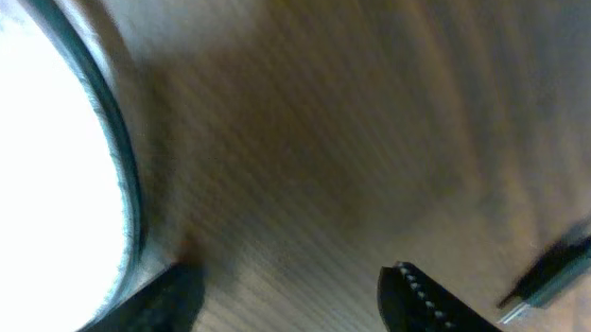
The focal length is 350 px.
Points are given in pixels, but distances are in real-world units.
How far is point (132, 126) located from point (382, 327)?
0.110m

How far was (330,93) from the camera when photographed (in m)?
0.081

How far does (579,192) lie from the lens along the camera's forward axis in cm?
12.0

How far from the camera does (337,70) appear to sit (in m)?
0.079

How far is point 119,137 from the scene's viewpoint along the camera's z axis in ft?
0.244

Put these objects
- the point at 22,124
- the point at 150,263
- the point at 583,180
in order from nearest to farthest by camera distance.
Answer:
the point at 22,124
the point at 150,263
the point at 583,180

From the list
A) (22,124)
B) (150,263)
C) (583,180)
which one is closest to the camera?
(22,124)

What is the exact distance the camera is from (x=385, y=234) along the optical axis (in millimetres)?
107

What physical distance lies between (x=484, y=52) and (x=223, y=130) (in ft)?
0.222

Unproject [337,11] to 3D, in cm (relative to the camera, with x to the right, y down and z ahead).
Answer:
(0.9, -3.3, 7.3)

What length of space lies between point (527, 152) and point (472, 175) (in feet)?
0.063

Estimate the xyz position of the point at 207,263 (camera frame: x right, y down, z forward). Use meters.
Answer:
(-0.025, 0.027, 0.096)

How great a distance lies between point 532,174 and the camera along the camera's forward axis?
11.0 centimetres

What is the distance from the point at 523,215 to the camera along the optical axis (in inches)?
4.66

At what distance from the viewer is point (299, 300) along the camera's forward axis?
0.366 feet

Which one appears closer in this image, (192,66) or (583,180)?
(192,66)

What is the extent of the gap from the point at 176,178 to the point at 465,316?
0.222 ft

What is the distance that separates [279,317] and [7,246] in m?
0.077

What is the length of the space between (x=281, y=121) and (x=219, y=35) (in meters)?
0.024

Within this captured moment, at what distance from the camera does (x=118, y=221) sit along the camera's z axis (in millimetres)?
84

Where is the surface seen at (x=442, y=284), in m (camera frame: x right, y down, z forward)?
(0.053, 0.043, 0.125)
